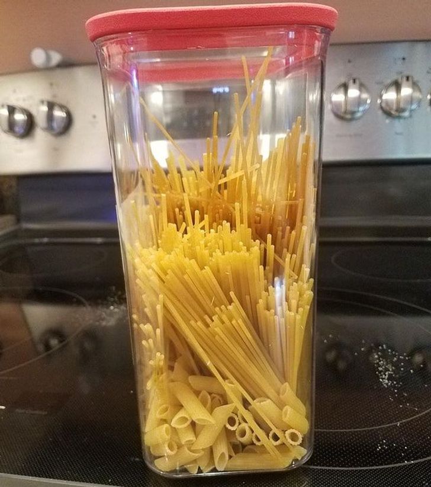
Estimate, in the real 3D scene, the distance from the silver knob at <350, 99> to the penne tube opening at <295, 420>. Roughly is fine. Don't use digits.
four hundred thirty-four millimetres

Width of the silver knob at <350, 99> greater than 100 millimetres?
no

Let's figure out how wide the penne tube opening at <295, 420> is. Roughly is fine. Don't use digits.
ten millimetres

